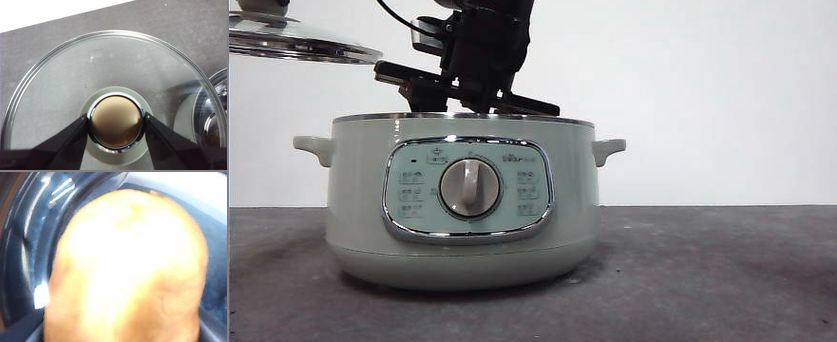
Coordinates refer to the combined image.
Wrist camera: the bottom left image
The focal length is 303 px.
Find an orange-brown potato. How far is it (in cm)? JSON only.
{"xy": [126, 308], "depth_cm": 8.4}
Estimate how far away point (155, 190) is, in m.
0.179
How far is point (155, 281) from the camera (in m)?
0.087
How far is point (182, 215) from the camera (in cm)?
10.0
